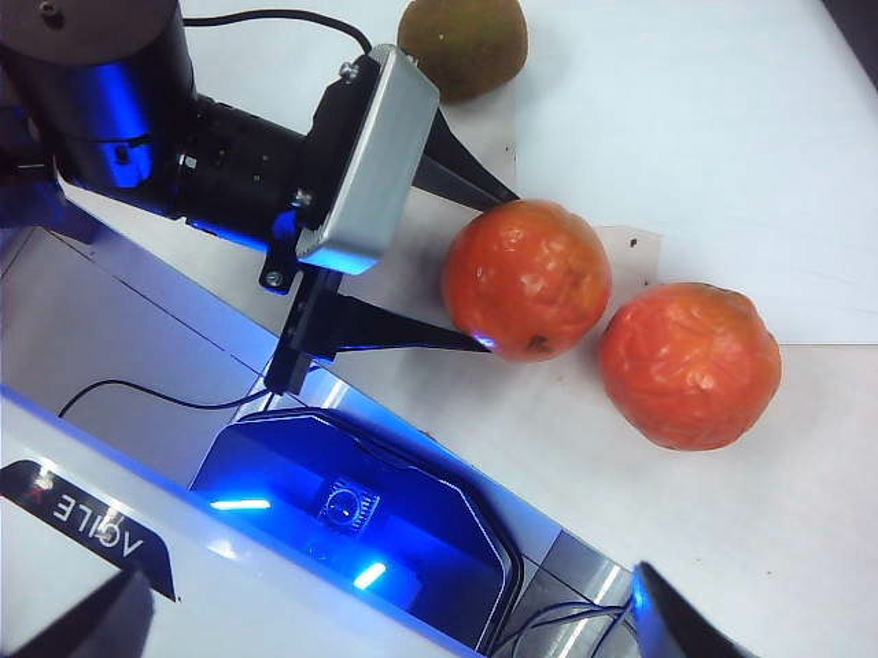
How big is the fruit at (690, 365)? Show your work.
Actual size: about 7.4 cm
Edge pixels: (643, 294), (738, 436)
Size in the image = sqrt((738 - 643)^2 + (436 - 294)^2) = 171 px
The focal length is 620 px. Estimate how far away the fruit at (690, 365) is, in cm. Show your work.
Depth = focal length * actual size / size in the image = 620 * 7.4 / 171 = 26.8 cm
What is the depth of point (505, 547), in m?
1.012
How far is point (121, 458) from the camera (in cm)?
38.6
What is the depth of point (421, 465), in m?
1.037
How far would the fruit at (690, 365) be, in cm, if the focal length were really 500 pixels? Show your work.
Depth = focal length * actual size / size in the image = 500 * 7.4 / 171 = 21.6 cm
